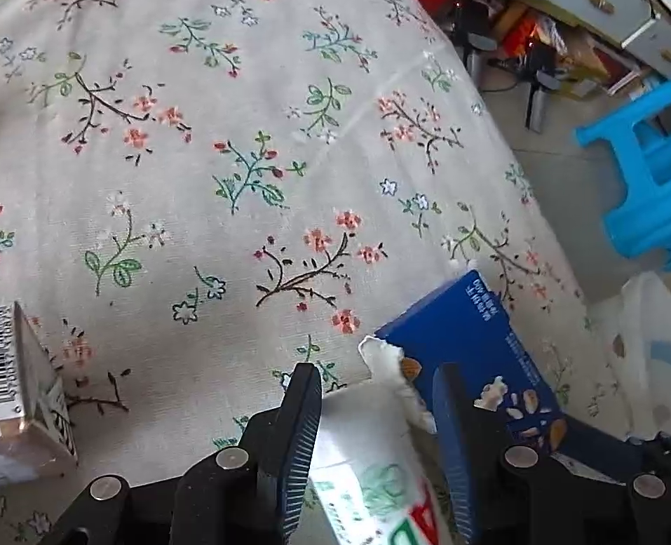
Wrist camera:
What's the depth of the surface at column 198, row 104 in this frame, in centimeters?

18.2 cm

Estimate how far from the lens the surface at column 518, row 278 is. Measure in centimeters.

22.0 cm

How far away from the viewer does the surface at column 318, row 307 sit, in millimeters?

171 mm

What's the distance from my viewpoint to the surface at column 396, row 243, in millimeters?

197 mm

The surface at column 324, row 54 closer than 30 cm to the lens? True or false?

true

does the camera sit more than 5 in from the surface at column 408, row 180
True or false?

true

